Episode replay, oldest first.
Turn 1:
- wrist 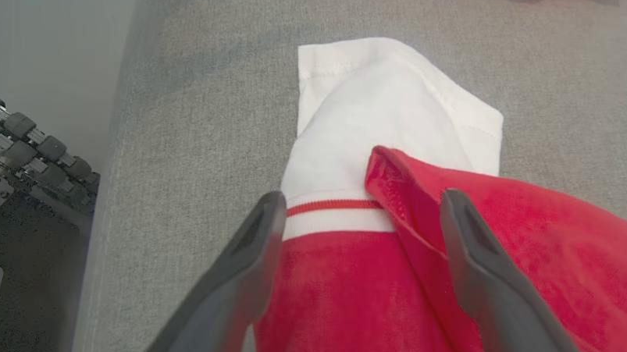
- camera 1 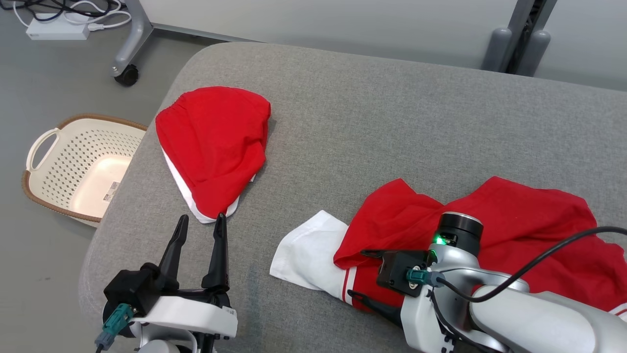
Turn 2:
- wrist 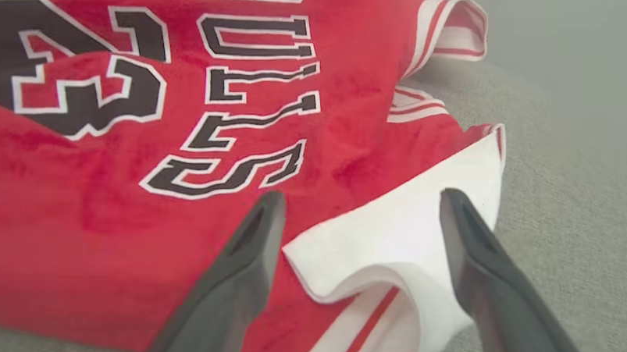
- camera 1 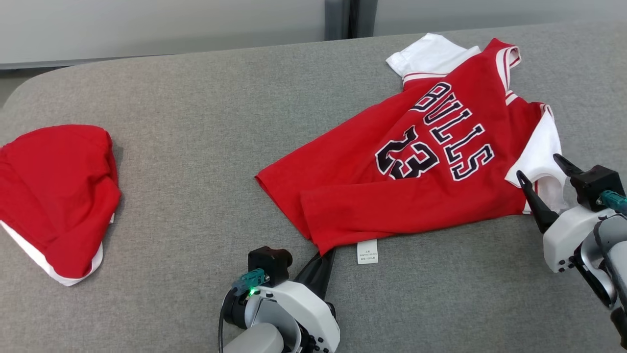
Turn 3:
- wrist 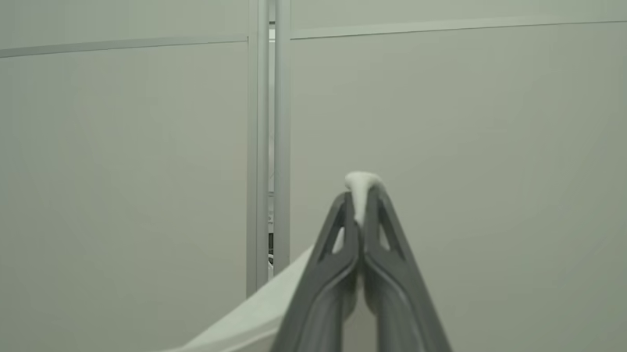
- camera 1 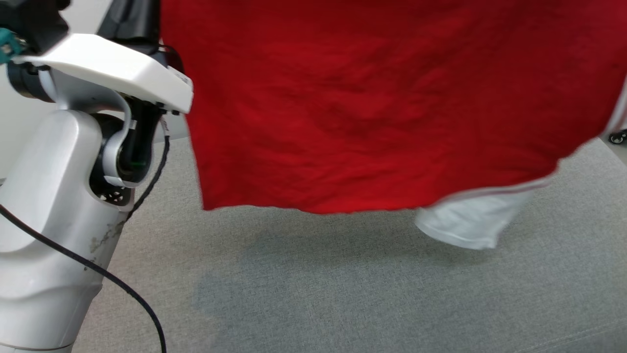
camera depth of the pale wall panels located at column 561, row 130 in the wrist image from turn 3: 59.3 cm
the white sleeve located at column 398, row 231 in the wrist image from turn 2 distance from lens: 14.5 cm
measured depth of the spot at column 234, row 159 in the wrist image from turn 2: 17.4 cm
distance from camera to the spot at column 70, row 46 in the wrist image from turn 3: 73.8 cm
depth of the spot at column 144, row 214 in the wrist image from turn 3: 71.9 cm
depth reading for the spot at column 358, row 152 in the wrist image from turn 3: 66.1 cm
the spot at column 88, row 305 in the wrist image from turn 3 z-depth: 72.6 cm
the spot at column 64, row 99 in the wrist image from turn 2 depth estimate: 17.3 cm
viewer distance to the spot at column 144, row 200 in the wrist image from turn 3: 72.0 cm
